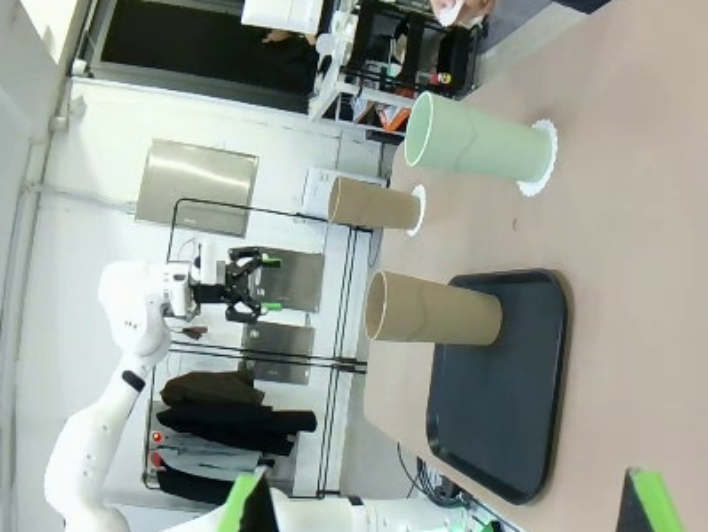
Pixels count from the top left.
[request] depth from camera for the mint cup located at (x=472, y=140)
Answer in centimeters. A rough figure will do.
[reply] In camera coordinates, the mint cup located at (x=472, y=140) has a depth of 69 cm.
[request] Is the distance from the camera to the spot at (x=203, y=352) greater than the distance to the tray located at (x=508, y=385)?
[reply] yes
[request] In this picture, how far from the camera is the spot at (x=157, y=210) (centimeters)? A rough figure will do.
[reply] The distance between the lens and the spot at (x=157, y=210) is 448 cm.
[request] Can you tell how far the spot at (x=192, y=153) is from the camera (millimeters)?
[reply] Measured from the camera, the spot at (x=192, y=153) is 4566 mm away.
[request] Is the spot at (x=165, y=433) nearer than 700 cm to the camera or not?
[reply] yes
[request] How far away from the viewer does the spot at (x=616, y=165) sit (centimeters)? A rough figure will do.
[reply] The range from the camera to the spot at (x=616, y=165) is 59 cm.
